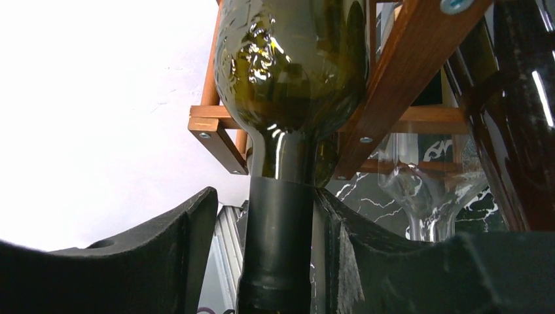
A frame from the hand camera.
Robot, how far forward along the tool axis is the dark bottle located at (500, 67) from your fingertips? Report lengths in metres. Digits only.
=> 0.023
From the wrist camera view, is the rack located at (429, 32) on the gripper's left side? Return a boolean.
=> False
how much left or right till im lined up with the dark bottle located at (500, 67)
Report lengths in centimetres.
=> right 10.2
